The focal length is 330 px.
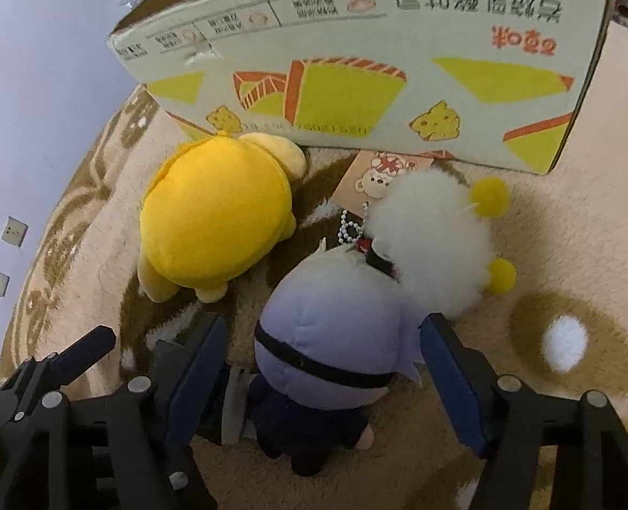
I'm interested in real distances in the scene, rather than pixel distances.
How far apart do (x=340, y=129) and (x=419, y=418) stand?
151 mm

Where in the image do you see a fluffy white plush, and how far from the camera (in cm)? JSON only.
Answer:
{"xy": [432, 241], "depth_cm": 11.5}

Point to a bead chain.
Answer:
(352, 231)

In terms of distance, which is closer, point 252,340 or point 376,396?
point 376,396

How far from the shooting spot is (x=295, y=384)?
122 millimetres

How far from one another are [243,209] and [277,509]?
0.548ft

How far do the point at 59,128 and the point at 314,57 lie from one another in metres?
1.140

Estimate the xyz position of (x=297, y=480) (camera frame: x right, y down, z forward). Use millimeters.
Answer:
(-10, 121, 146)

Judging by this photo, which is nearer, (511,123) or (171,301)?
(511,123)

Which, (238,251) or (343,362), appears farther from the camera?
(238,251)

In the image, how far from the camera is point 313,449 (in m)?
0.129

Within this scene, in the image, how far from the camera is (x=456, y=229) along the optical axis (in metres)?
0.113

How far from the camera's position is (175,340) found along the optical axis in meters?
0.197

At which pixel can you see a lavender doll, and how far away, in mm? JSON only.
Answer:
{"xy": [330, 326], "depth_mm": 120}

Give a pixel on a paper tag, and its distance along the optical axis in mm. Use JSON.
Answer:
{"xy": [373, 177], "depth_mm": 173}

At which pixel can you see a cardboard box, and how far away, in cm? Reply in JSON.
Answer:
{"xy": [378, 55], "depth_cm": 10.8}

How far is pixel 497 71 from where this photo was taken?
0.094 meters

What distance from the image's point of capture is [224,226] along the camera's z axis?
0.519 feet

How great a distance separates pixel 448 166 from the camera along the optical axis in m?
0.162

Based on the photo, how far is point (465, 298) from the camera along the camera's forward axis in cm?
11.6

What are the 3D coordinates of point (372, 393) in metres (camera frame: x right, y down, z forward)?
(0.023, 0.055, 0.122)

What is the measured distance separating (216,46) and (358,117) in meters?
0.078
